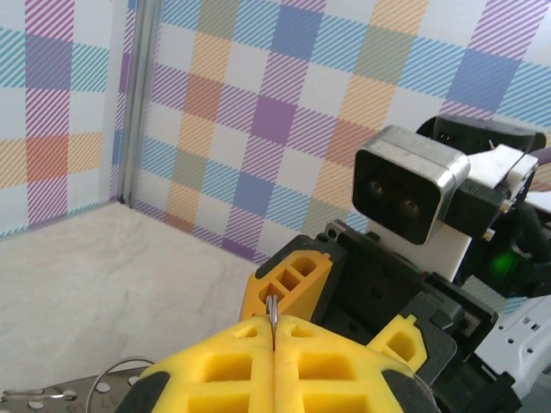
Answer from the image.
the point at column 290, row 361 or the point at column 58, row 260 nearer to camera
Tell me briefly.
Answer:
The point at column 290, row 361 is the nearer one.
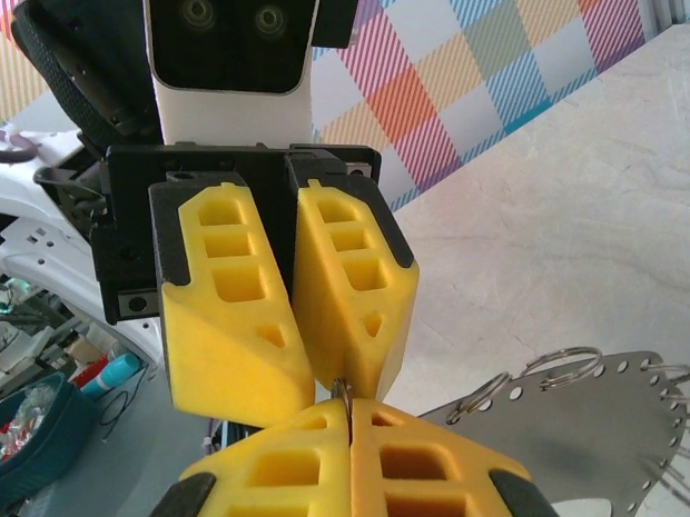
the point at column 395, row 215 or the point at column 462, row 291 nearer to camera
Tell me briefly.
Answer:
The point at column 462, row 291 is the nearer one.
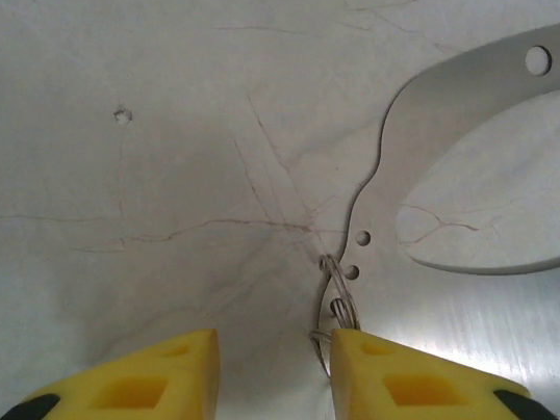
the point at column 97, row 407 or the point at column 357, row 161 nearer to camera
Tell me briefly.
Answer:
The point at column 97, row 407 is the nearer one.
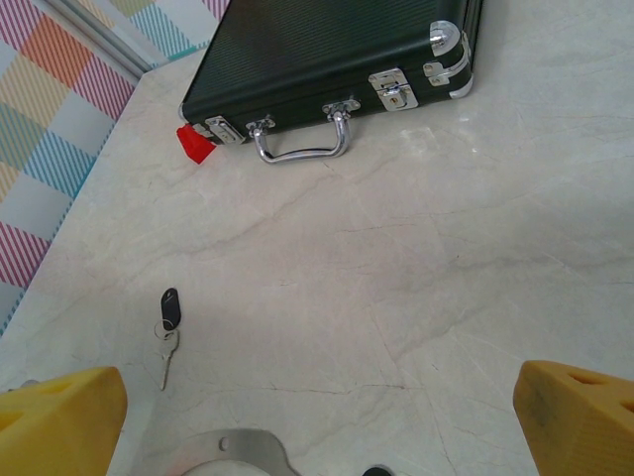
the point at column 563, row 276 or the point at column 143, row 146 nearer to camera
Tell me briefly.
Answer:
The point at column 563, row 276 is the nearer one.
